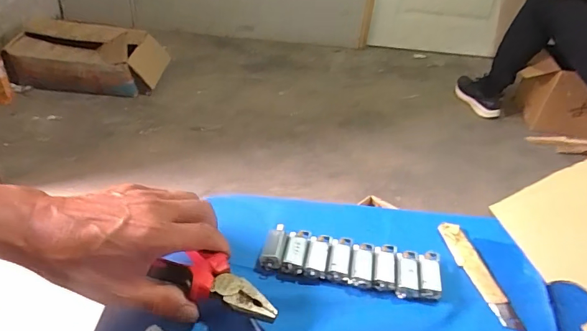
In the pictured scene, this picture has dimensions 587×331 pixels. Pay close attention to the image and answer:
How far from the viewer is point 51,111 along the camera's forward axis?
1596 mm

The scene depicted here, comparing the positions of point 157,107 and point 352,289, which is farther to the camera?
point 157,107

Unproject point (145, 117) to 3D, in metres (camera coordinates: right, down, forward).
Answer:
(-0.581, -0.186, 1.670)

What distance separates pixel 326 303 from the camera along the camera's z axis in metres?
0.358

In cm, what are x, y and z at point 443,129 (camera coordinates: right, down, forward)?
(60.1, -14.3, 170.4)

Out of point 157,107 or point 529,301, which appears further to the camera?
point 157,107

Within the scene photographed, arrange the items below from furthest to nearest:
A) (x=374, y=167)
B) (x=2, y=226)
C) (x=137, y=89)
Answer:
1. (x=137, y=89)
2. (x=374, y=167)
3. (x=2, y=226)

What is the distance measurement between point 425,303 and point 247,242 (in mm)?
167

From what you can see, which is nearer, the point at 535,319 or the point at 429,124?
the point at 535,319

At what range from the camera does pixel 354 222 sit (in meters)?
0.459

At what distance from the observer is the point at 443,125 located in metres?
1.720

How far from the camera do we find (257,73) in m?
1.950

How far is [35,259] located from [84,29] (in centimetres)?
181.0

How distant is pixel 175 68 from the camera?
176.5 centimetres

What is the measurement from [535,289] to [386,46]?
1.992 meters

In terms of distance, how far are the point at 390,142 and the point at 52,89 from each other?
1.372 metres

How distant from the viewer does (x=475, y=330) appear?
0.354 meters

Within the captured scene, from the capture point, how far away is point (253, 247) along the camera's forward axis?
396 millimetres

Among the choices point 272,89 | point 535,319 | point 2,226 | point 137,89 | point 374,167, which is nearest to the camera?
point 2,226

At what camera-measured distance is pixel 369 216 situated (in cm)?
46.2

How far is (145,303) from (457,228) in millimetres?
303

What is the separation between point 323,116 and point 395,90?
0.394 metres

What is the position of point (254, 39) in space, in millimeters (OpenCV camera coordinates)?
(-202, -643, 2176)
